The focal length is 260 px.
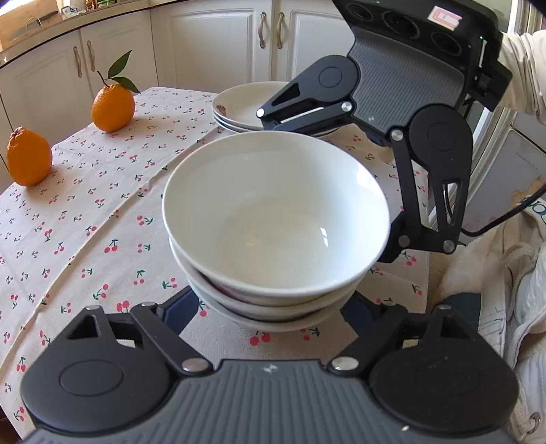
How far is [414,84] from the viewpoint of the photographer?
0.405ft

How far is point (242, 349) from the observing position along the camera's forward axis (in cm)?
15.5

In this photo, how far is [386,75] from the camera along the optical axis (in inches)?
5.27

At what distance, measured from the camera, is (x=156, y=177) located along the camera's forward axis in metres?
0.27

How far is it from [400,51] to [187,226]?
6.50 inches

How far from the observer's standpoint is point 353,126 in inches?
14.92

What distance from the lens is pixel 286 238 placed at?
6.03 inches

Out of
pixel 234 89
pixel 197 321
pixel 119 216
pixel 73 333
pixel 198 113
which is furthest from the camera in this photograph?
pixel 198 113

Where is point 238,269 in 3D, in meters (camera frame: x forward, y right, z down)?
(0.138, -0.019, 0.026)

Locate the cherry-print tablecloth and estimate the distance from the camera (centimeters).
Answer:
(85,212), 23.0 centimeters

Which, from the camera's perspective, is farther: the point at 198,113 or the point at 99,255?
the point at 198,113

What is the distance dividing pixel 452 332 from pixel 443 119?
4.55 inches

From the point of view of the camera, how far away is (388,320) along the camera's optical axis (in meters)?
0.08

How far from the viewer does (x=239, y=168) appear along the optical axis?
0.16 metres

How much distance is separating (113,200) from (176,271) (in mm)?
128

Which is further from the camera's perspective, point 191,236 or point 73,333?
point 191,236

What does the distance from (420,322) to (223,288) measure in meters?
0.08

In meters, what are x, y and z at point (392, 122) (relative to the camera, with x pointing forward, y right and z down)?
(0.136, 0.073, -0.061)
